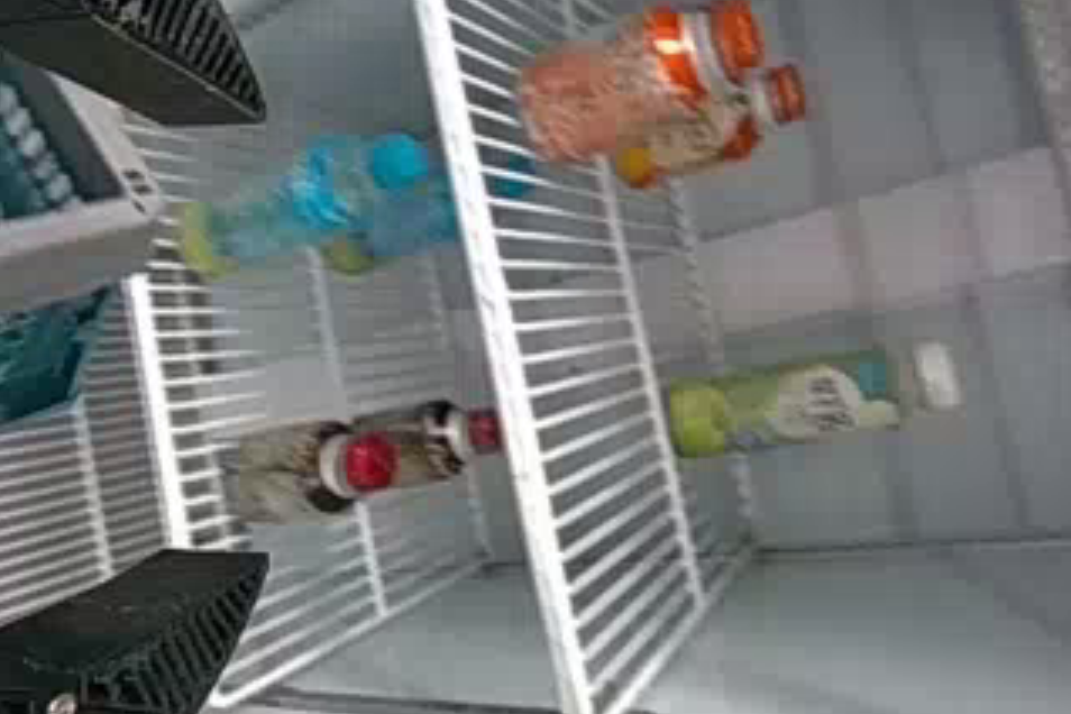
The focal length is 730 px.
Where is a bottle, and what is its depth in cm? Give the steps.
Position in the image: (796, 402)
Opposite edges: (673, 425), (954, 373)
Apparent size = √((954 − 673)² + (425 − 373)²) = 286 px
Real size ≈ 17.1 cm
Depth = focal length × real size / apparent size = 730 × 17.1 / 286 = 43.6 cm
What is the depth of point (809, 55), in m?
0.600
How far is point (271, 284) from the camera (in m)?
0.759
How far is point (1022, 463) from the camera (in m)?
0.549
